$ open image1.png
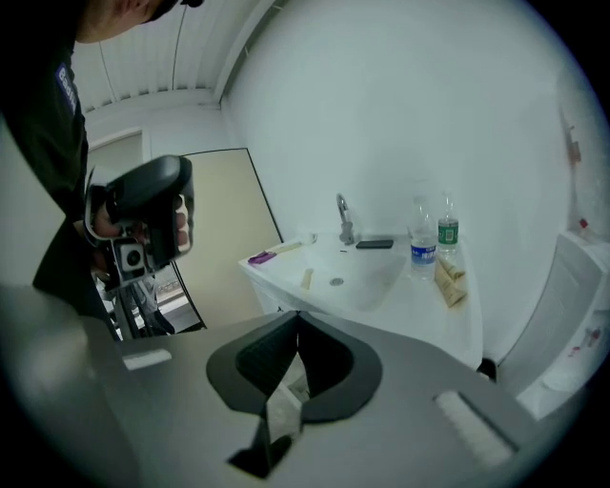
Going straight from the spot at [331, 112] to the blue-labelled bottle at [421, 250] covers 76 centimeters.
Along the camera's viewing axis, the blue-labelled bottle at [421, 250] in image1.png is 28 centimeters out.
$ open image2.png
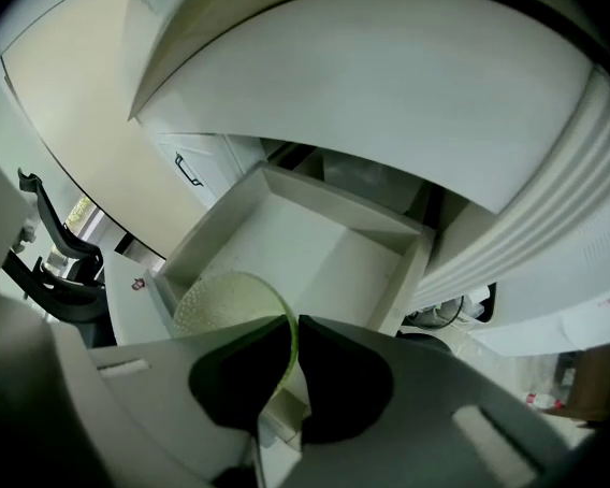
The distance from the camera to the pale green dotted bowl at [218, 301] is 13 centimeters.
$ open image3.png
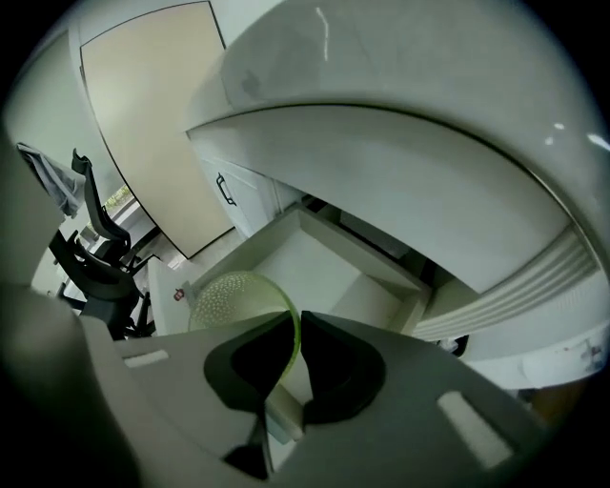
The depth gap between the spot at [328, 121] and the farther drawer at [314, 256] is 16 centimeters.
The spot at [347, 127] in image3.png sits 8 centimeters from the camera.
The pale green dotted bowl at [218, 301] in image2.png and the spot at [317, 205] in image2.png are 16 centimeters apart.
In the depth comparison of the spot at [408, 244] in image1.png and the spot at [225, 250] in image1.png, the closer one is the spot at [408, 244] in image1.png.
